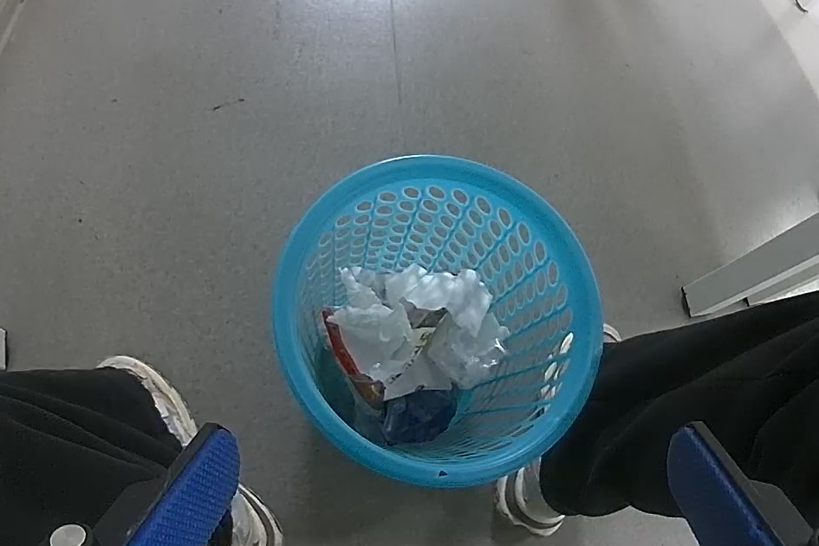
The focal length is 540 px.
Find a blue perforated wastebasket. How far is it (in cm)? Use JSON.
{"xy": [442, 213], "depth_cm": 51.2}
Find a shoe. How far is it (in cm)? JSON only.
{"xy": [259, 542], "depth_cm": 47.7}
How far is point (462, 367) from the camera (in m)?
0.518
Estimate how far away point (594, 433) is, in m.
0.474
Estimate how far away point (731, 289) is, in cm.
70.8
